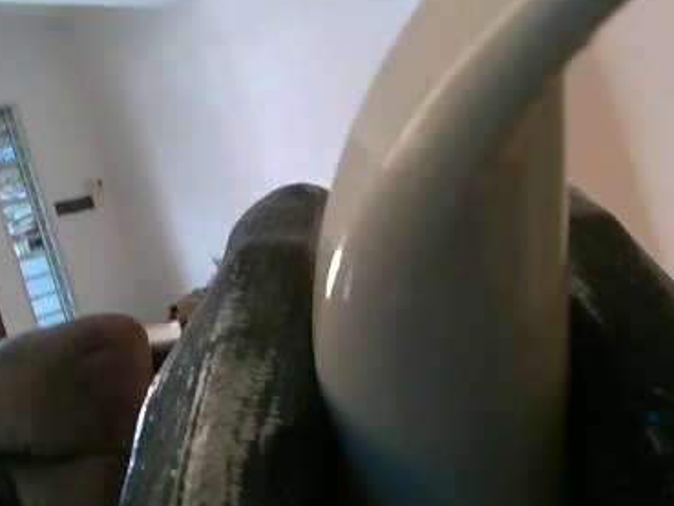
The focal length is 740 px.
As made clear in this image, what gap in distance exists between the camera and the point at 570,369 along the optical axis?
0.207 ft

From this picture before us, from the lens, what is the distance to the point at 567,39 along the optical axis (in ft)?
0.27

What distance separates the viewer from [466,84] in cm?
7.8

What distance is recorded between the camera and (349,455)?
0.207 ft

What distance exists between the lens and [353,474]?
6.3cm

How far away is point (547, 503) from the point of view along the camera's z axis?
0.211 feet
